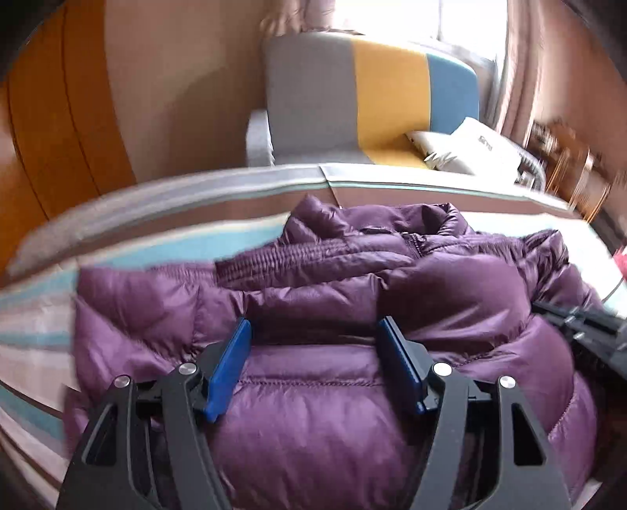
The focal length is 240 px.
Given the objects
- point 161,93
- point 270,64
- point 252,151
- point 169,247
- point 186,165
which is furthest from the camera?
point 186,165

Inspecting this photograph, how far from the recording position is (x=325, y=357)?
0.110 m

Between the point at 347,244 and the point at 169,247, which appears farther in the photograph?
the point at 169,247

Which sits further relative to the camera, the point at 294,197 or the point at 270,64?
the point at 270,64

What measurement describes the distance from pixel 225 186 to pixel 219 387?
30.5 centimetres

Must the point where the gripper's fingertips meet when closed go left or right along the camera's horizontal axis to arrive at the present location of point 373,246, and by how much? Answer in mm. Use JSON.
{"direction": "right", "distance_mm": 39}

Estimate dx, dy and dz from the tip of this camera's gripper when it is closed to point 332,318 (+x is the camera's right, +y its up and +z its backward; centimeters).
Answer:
(1.1, 0.5, 0.8)

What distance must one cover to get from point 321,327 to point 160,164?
1.609 metres

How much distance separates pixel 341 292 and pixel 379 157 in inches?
34.90

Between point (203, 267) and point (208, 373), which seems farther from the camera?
point (203, 267)

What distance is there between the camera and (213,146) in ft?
3.986

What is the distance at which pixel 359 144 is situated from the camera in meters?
0.954

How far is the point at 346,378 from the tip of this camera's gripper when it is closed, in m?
0.039

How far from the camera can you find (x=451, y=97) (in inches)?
33.60

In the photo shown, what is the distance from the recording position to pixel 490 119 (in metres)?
1.082

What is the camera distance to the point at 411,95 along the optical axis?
2.760 feet

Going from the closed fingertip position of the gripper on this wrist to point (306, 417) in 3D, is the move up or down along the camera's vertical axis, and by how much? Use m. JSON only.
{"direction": "down", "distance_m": 0.026}

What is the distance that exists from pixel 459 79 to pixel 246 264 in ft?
4.539

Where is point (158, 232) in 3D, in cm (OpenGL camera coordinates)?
(-19.5, 3.6, -26.0)

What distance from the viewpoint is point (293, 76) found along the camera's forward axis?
0.764 m

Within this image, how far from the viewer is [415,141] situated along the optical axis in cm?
88.4

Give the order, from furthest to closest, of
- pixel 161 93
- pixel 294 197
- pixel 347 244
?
pixel 161 93, pixel 294 197, pixel 347 244

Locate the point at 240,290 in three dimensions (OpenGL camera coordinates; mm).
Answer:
(-44, -18, -141)

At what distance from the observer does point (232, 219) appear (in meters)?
0.275

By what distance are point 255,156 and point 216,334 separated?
50.7 centimetres

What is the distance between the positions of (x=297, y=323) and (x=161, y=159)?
1.585 m

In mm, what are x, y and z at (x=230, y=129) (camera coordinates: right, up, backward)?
(-462, 736, -1162)
